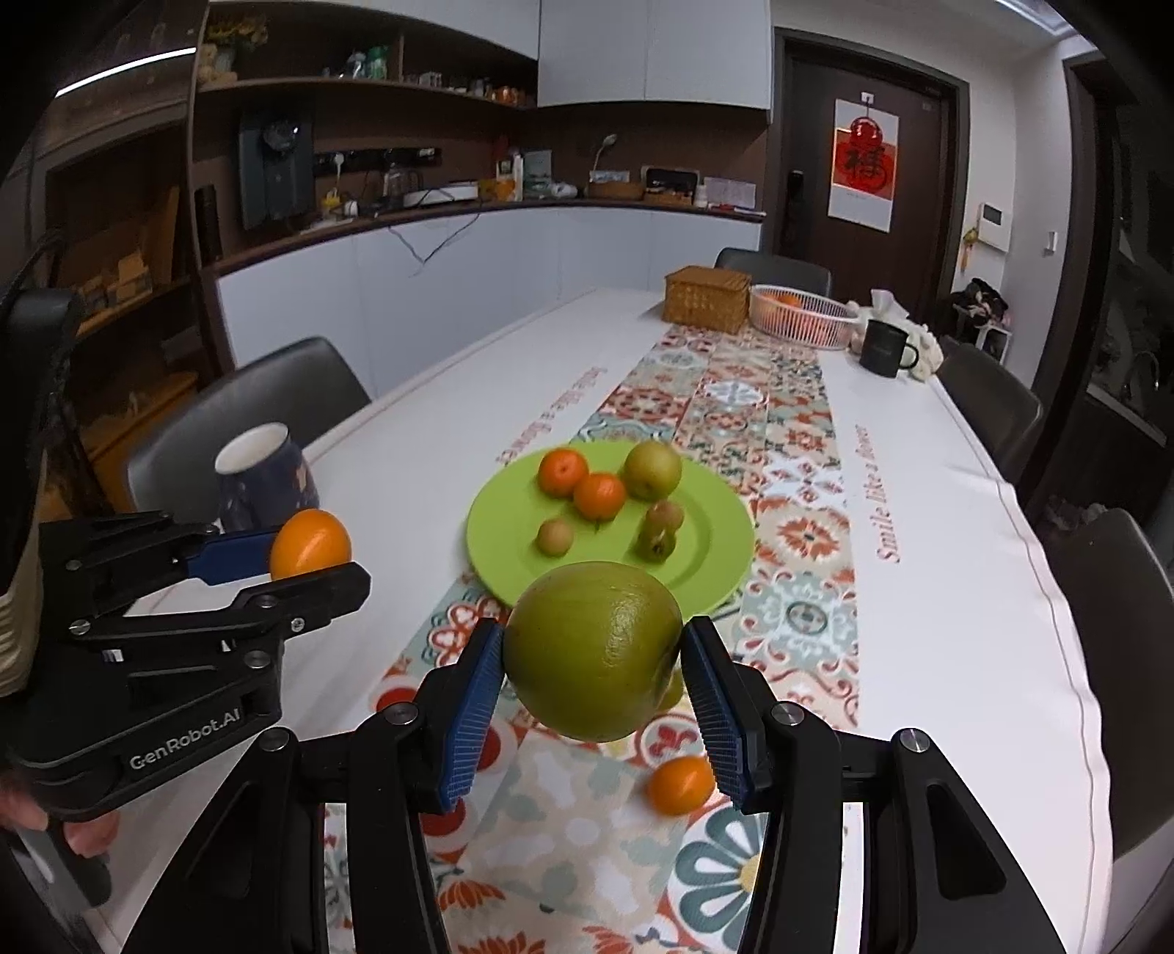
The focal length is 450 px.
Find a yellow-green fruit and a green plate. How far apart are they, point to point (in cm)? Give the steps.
Yellow-green fruit: at (588, 650), depth ≈ 9.8 cm
Green plate: at (706, 564), depth ≈ 31.7 cm
Difference in the image plane ≈ 8.3 cm
Depth difference = 31.7 − 9.8 = 21.9 cm
Straight-line distance = √(difference in the image plane² + depth difference²) = √(8.3² + 21.9²) = 23.4 cm
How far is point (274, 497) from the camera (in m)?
0.31
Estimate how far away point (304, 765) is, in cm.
5.9
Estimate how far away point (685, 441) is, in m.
0.48
